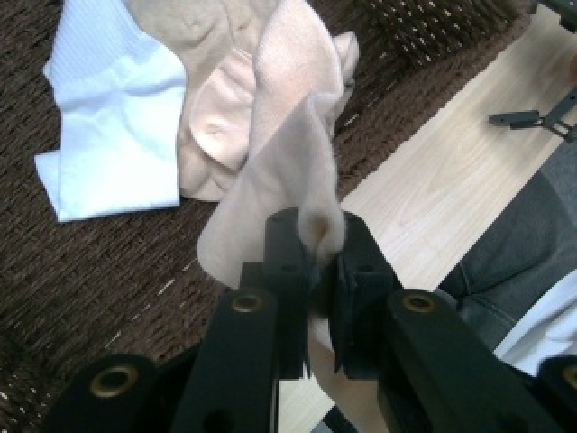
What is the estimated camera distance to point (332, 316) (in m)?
0.091

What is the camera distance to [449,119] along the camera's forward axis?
36.8 centimetres

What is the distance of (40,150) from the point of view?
0.264 meters

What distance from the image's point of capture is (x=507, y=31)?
0.239 meters

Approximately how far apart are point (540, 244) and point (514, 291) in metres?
0.068

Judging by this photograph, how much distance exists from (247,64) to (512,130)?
0.284 m

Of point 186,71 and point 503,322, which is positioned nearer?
point 186,71

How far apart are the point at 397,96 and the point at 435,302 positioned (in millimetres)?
247

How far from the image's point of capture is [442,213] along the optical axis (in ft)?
1.212

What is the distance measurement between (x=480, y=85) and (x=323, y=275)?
0.360 metres

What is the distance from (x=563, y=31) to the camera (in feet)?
1.324

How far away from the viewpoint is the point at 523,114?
0.353 m

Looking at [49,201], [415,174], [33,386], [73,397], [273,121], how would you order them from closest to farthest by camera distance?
[73,397] < [273,121] < [33,386] < [49,201] < [415,174]

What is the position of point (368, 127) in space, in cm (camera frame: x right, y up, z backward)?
(5.6, 6.2, -27.5)

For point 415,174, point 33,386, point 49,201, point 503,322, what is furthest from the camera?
point 503,322

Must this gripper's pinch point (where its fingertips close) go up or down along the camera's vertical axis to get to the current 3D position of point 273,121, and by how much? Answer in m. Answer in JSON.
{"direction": "up", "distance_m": 0.043}

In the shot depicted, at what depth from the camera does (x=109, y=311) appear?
28.0cm

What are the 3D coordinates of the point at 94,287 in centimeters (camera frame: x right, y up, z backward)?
(-14.0, -5.1, -27.6)

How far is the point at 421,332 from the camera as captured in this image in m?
0.065

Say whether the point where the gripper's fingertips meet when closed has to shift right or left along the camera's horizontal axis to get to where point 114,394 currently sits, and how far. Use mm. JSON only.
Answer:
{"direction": "left", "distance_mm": 30}

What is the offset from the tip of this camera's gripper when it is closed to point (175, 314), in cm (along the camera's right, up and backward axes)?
(-7.6, -5.4, -12.9)

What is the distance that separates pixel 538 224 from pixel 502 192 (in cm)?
15.9

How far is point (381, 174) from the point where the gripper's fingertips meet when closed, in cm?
25.1

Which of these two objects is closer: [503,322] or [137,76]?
[137,76]

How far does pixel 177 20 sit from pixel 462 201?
290 mm

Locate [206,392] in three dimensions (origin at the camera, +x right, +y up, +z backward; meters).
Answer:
(-0.011, -0.024, -0.052)

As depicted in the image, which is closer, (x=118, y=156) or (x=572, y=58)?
(x=118, y=156)
